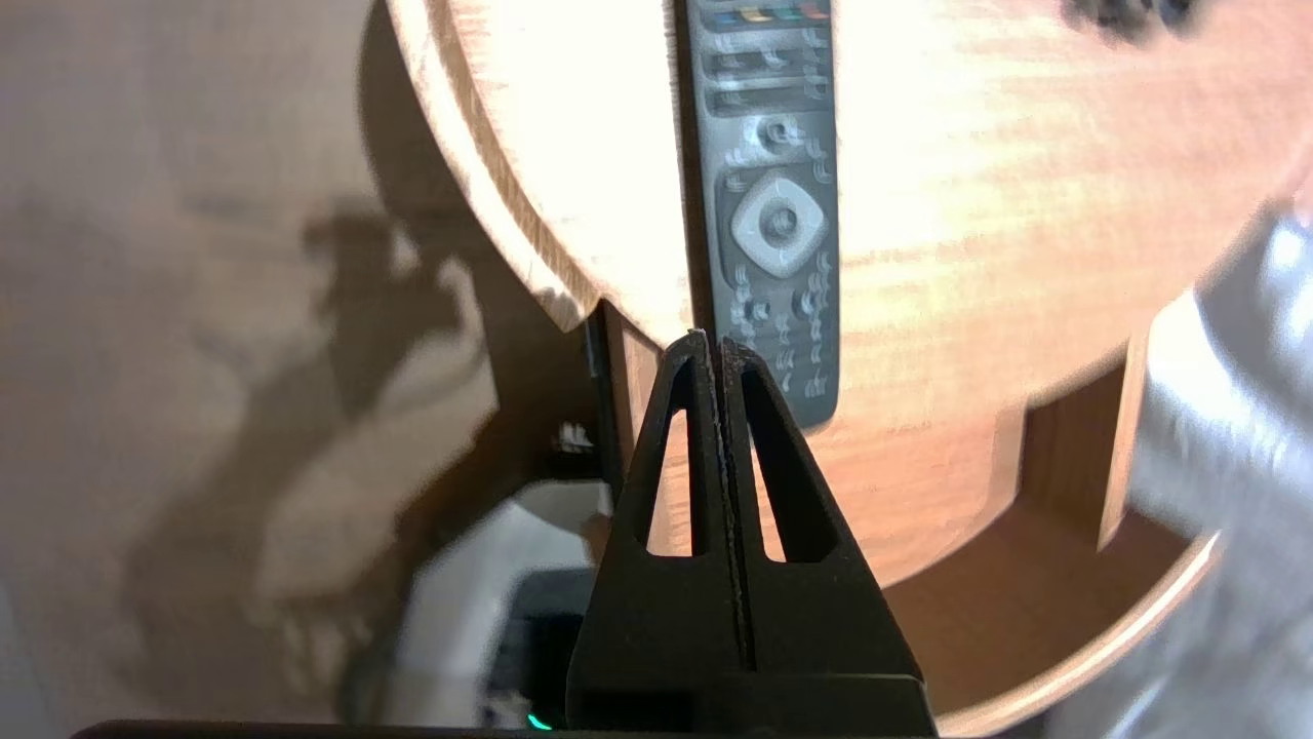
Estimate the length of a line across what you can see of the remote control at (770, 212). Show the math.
Actual size ≈ 4.5 cm
Endpoints: (706, 215), (836, 209)
Size in pixels = √((836 − 706)² + (215 − 209)²) = 130 px
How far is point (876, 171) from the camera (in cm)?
25.0
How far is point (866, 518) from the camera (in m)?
0.41
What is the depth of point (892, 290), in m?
0.27
